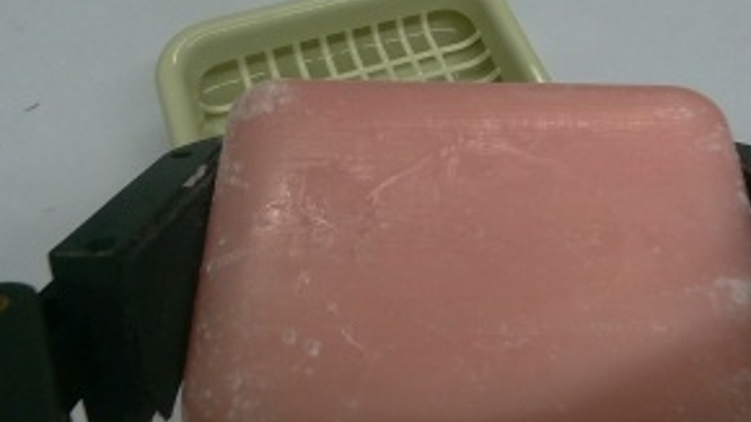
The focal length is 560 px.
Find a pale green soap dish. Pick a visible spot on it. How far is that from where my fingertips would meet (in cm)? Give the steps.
Where the fingertips would meet: pixel (459, 172), depth ≈ 11.4 cm
Pale green soap dish: pixel (348, 50), depth ≈ 20.5 cm
Forward = object depth - fingertip depth = 20.5 - 11.4 = 9.1 cm
Right of the fingertips ≈ -3.3 cm
Down from the fingertips ≈ -3.8 cm
Total distance = √(forward² + right² + down²) = √(9.1² + (-3.3)² + (-3.8)²) = 10.4 cm
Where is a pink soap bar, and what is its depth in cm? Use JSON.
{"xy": [490, 265], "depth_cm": 6.5}
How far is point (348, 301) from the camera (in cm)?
6.3
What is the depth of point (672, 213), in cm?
7.0
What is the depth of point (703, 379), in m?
0.062
